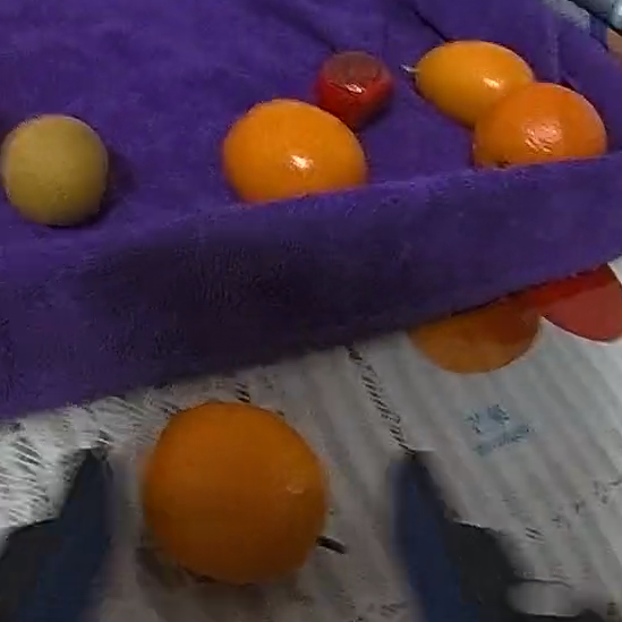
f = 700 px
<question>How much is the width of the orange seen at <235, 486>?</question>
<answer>Roughly 0.031 m.</answer>
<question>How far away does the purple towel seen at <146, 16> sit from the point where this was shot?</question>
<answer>Roughly 0.245 m.</answer>
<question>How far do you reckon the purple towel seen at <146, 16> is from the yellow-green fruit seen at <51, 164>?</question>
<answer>Roughly 0.116 m.</answer>
